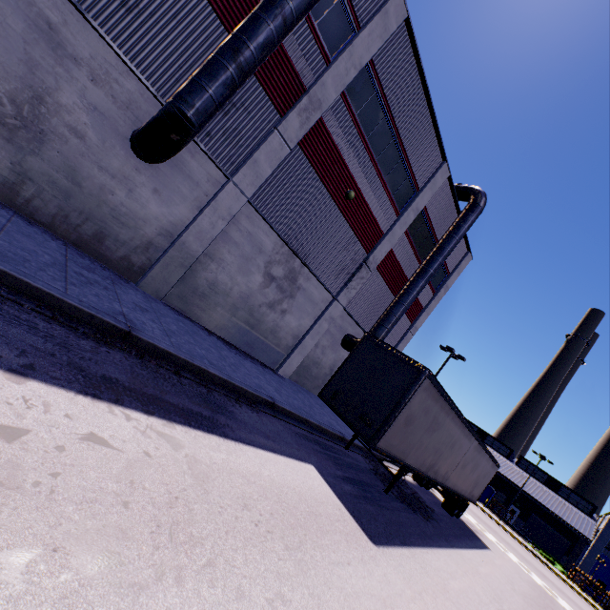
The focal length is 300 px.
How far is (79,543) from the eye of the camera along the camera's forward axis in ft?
8.02

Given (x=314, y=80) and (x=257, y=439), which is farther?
(x=314, y=80)

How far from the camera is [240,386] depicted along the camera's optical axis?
28.4 ft

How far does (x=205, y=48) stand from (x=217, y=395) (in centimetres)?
1005

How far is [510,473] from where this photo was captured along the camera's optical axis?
49.0 metres

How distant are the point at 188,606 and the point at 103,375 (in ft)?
11.2

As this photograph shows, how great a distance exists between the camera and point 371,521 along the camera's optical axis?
24.4ft

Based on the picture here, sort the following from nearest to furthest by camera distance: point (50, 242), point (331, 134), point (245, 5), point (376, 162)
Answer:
point (50, 242) < point (245, 5) < point (331, 134) < point (376, 162)

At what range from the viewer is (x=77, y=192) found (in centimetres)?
865

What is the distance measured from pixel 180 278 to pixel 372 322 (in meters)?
12.0

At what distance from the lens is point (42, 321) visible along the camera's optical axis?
4887 millimetres

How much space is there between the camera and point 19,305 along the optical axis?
190 inches

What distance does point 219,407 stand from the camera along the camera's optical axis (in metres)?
6.98

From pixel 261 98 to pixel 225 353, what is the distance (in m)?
8.98

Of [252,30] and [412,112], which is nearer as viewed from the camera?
[252,30]

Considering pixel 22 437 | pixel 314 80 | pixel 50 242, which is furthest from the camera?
pixel 314 80

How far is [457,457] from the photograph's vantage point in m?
13.5

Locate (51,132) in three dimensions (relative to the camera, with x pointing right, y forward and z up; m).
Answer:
(-6.56, 7.91, 4.49)

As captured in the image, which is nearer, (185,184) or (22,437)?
(22,437)

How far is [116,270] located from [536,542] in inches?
2618

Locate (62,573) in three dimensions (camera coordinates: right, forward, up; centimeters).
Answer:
(-175, 220, -193)

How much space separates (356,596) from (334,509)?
2.10m

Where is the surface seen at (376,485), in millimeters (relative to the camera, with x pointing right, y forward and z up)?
(2590, 10977, -6500)
